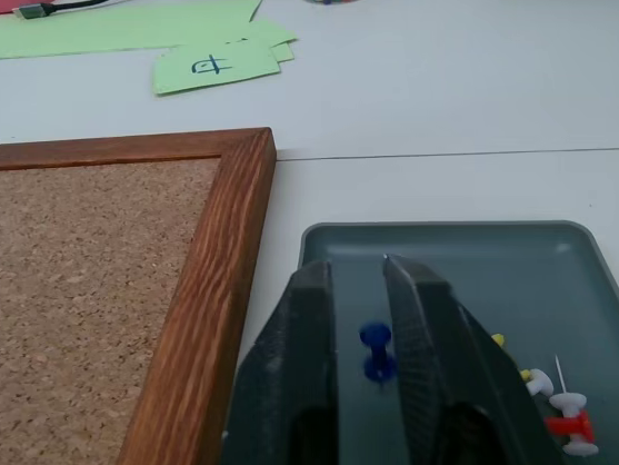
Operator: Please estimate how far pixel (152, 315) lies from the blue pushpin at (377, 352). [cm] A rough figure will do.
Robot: It comes to 7 cm.
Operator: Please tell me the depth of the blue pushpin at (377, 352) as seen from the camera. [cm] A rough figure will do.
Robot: Depth: 12 cm.
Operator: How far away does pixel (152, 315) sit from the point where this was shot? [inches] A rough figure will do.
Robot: I'd say 5 in.
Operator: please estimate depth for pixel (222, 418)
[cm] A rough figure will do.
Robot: That's 11 cm.
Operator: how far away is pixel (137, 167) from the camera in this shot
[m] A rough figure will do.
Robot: Looks like 0.18 m.
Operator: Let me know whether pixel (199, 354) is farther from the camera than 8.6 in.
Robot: No
